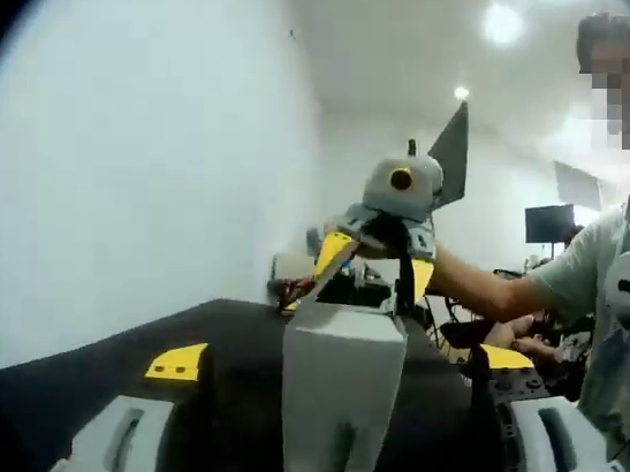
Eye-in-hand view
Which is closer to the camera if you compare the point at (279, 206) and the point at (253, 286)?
The point at (253, 286) is closer to the camera.
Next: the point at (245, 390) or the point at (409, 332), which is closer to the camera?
The point at (245, 390) is nearer.
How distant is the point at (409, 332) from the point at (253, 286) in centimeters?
Somewhere around 77.7 centimetres.
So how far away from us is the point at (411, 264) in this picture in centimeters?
The camera is 17.9 centimetres from the point at (411, 264).
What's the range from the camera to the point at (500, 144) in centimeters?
About 214.0 centimetres from the camera.
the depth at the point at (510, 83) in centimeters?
The camera is 126.3 centimetres from the point at (510, 83).
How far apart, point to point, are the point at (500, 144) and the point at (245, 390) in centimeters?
Estimated: 324.1 centimetres.
